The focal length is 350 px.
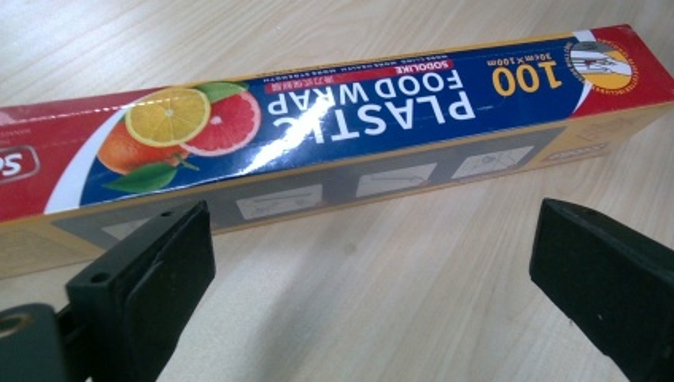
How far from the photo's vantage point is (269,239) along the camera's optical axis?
17.0cm

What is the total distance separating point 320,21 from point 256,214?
155mm

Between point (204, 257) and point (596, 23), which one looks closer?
point (204, 257)

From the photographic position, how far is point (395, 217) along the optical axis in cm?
18.0

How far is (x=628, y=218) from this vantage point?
18.8 centimetres

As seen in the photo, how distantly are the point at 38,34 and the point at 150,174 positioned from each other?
0.178 m

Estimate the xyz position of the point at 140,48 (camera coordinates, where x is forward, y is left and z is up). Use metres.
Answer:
(0.218, 0.125, 0.091)

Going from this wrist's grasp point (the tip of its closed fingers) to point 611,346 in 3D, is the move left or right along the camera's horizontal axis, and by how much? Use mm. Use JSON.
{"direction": "right", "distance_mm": 39}

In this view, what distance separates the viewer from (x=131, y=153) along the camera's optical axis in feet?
0.416

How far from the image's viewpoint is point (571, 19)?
0.258 meters

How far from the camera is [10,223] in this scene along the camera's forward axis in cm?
11.6

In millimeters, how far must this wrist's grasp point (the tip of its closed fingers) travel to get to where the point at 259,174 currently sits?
43

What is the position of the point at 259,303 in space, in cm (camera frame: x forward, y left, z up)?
(15.7, 3.5, -5.1)

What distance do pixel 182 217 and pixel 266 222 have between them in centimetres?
9.0

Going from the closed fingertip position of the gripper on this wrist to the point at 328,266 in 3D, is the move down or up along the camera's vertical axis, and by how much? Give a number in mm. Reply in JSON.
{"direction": "down", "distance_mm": 29}

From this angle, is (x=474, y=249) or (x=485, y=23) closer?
(x=474, y=249)

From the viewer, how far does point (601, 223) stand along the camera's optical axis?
6.6 centimetres

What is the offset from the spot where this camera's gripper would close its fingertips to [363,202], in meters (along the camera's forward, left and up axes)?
(0.066, -0.004, 0.001)

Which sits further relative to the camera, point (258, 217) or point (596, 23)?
point (596, 23)

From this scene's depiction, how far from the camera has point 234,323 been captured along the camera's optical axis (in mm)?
153

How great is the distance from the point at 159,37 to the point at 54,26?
6.6 centimetres

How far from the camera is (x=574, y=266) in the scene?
68 mm

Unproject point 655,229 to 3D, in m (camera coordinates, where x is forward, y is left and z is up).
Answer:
(0.186, -0.173, -0.021)

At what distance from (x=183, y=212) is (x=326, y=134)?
2.68 inches

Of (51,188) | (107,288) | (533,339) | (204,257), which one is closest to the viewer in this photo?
(107,288)

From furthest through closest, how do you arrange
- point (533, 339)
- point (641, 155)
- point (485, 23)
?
point (485, 23), point (641, 155), point (533, 339)

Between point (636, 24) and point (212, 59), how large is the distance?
31.1 cm
